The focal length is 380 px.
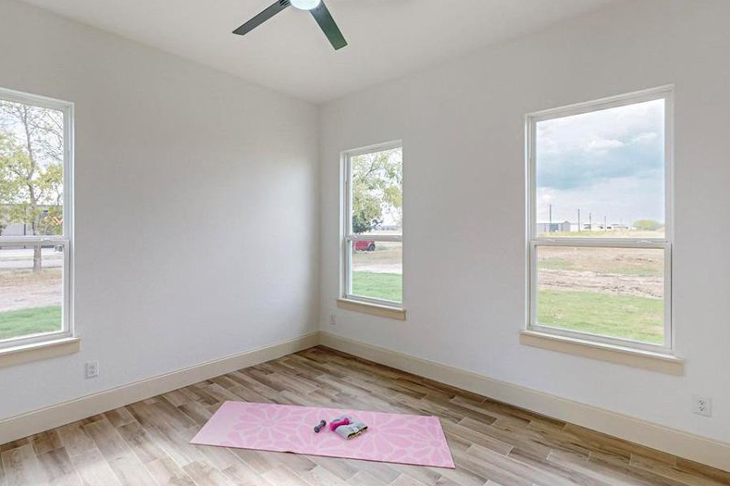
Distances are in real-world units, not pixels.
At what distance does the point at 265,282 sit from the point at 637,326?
3.28 m

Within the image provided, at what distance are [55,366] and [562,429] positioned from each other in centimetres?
355

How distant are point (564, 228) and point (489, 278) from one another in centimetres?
69

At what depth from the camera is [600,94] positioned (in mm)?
2465

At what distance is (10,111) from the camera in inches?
105

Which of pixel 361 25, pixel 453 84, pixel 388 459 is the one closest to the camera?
pixel 388 459

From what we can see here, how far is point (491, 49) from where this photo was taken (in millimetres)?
2988

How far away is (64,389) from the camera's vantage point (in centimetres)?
283

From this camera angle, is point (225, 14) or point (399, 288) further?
point (399, 288)

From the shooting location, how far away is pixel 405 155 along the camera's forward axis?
3.65m

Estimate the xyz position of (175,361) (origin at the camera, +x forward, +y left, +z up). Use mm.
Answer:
(3422, 1637, -1023)

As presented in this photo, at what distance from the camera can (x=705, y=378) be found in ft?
7.08

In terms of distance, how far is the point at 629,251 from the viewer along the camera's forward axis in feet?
8.06

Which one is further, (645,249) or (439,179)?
(439,179)

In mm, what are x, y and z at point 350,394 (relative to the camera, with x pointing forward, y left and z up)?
(3233, 114, -1266)

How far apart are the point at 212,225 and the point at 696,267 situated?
12.2 ft

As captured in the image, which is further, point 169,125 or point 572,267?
point 169,125

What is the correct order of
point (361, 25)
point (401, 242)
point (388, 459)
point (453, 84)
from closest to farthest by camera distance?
1. point (388, 459)
2. point (361, 25)
3. point (453, 84)
4. point (401, 242)

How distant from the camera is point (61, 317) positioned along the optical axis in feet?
9.44

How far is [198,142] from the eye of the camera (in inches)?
138

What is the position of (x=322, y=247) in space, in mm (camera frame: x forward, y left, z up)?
(4564, 495, -49)

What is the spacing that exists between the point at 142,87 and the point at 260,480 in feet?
9.87

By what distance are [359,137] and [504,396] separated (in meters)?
2.85
